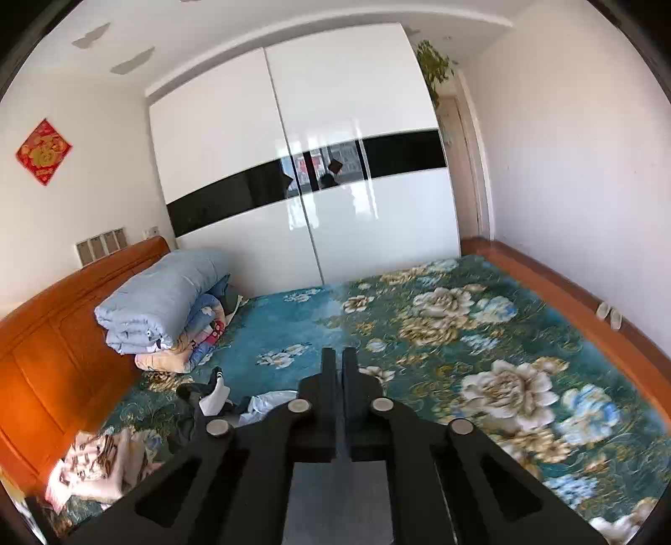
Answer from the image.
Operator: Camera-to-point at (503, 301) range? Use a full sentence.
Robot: From the lens, the point at (503, 301) is about 3.0 ft away.
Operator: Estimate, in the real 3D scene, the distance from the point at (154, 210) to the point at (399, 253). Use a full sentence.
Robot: The estimated distance from the point at (399, 253) to the point at (154, 210) is 5.8 ft.
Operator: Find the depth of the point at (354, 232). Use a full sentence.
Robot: Along the camera's viewing axis, the point at (354, 232) is 5.4 ft out.
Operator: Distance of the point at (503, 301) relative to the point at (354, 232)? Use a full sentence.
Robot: Going straight from the point at (354, 232) to the point at (503, 301) covers 3.4 ft.
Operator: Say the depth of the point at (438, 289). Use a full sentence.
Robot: Relative to the camera, the point at (438, 289) sits at a depth of 3.8 ft.
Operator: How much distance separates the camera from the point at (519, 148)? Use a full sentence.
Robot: Relative to the camera, the point at (519, 148) sits at a depth of 5.2 ft.
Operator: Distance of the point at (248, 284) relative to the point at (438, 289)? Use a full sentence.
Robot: The real-world distance between the point at (438, 289) and the point at (248, 284) is approximately 4.2 ft.
